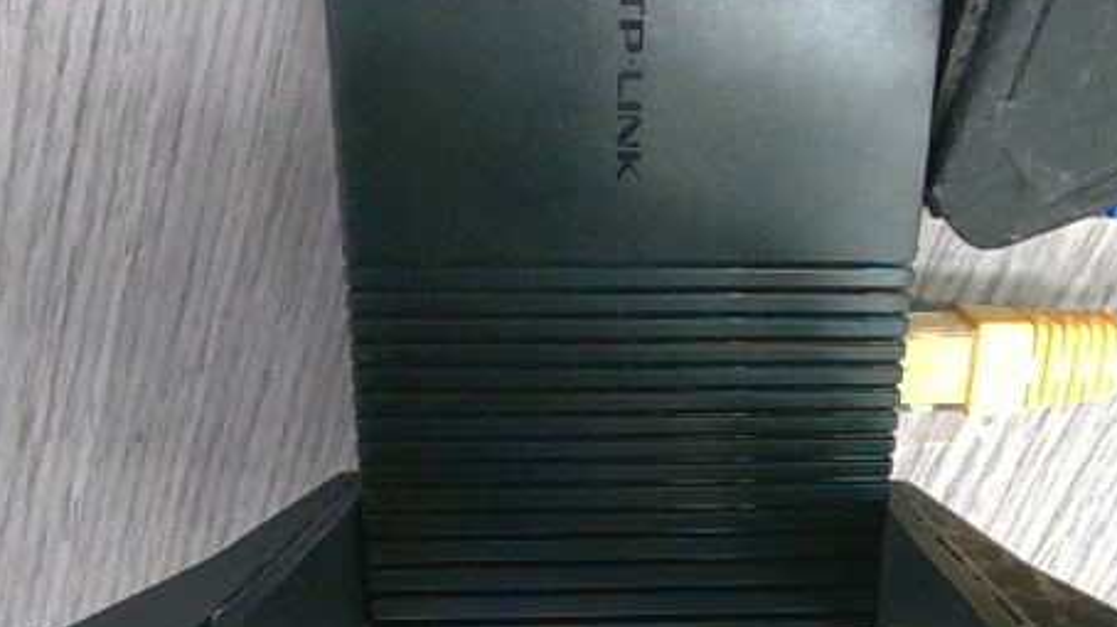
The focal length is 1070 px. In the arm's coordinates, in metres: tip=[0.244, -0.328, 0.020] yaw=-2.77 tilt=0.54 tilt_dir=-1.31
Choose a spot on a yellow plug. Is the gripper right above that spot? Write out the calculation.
Yellow plug: at (995, 357)
Spot straight below the gripper: (614, 496)
Error right in the image ≈ 0.049 m
Error up in the image ≈ 0.023 m
Image right, in the arm's axes = (cos(yaw), sin(yaw)) = (cos(-2.77), sin(-2.77)) = (-0.932, -0.363)
Image up, in the arm's axes = (-sin(yaw), cos(yaw)) = (0.363, -0.932)
Move = error right × image right + error up × image up = 0.049 × (-0.932, -0.363) + 0.023 × (0.363, -0.932) = (-0.037, -0.039) m
Goal = tip + move = (0.244, -0.328) + (-0.037, -0.039) = (0.207, -0.367) m
Distance to move = √((-0.037)² + (-0.039)²) = 0.054 m
Lined up (within 0.02 m)? 0.054 ≥ 0.02, so no
